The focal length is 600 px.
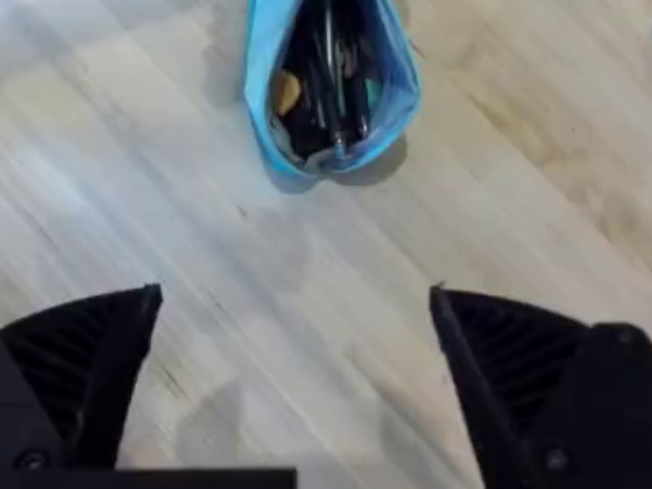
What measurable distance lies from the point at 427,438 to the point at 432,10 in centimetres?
36.5

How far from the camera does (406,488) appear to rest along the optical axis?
0.448 metres

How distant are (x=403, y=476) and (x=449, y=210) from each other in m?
0.211

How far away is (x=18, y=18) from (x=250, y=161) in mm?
232

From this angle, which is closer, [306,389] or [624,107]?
[306,389]

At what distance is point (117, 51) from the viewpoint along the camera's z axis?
495 mm

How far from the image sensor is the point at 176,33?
0.505 metres

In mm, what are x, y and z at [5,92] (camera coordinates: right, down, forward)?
(-261, -124, 476)

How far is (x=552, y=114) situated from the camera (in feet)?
1.747

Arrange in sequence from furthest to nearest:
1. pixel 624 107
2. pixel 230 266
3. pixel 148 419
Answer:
pixel 624 107 → pixel 230 266 → pixel 148 419

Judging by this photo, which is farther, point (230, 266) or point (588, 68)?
point (588, 68)

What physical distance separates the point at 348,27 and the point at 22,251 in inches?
12.31

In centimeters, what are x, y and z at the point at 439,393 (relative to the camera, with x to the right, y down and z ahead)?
(8.6, 11.4, 46.6)

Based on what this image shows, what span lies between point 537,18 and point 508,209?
0.184 meters

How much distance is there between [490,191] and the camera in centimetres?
50.9

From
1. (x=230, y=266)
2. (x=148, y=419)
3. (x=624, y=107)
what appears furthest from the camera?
(x=624, y=107)

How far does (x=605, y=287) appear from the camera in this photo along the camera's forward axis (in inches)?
19.79

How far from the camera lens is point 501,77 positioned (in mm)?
534

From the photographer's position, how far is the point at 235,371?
1.478 feet

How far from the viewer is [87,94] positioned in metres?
0.484

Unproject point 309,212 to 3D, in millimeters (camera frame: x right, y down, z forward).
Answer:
(-14, -26, 485)

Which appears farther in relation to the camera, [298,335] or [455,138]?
[455,138]

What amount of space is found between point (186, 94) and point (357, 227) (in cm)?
18.0
